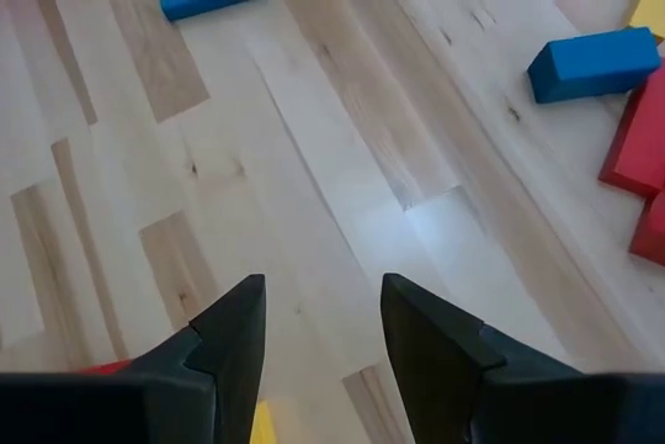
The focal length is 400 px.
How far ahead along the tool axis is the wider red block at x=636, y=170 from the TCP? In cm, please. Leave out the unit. 14.5
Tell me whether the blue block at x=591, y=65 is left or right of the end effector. right
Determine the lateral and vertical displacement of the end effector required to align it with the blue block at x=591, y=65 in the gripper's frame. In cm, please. right: 18.3 and up: 6.2
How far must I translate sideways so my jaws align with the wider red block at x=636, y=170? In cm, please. right: 20.7
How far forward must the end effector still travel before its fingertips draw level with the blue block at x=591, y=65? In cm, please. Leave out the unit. 17.3
